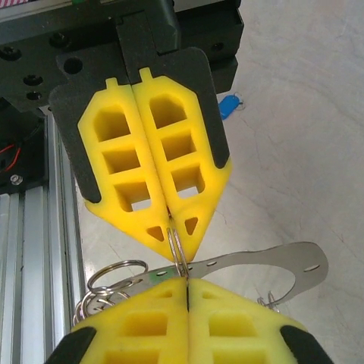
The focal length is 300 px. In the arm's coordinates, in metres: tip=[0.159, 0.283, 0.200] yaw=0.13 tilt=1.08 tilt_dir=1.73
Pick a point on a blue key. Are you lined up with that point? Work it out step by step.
Blue key: pixel (230, 105)
Going straight down, the gripper lands at: (201, 358)
Gap right in the image ≈ 0.052 m
Gap up in the image ≈ 0.297 m
Image right, in the arm's axes = (cos(yaw), sin(yaw)) = (cos(0.13), sin(0.13)) = (0.992, 0.130)
Image up, in the arm's axes = (-sin(yaw), cos(yaw)) = (-0.130, 0.992)
Move = gap right × image right + gap up × image up = 0.052 × (0.992, 0.130) + 0.297 × (-0.130, 0.992) = (0.013, 0.301) m
New position = tip + move = (0.159, 0.283) + (0.013, 0.301) = (0.172, 0.584) m
Distance to move = √(0.013² + 0.301²) = 0.301 m
Lined up (within 0.02 m)? 0.301 ≥ 0.02, so no
